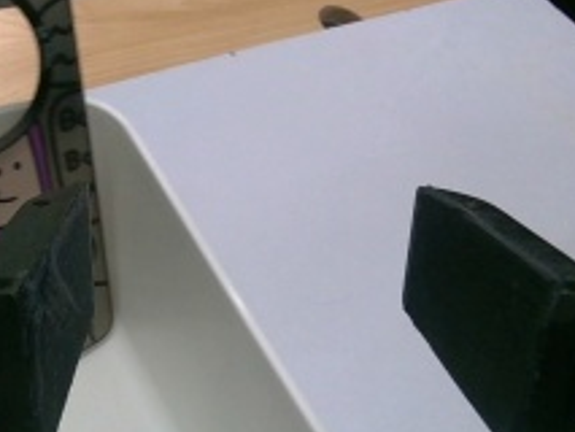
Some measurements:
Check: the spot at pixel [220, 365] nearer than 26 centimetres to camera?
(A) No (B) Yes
(B) Yes
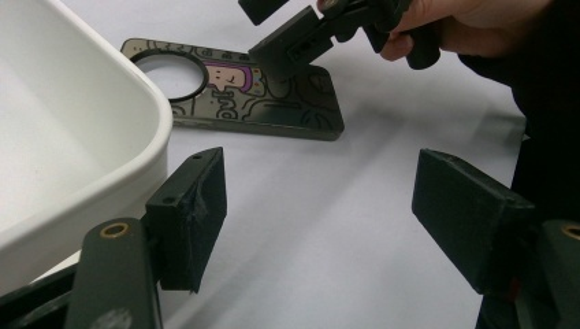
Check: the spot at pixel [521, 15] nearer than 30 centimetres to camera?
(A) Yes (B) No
(A) Yes
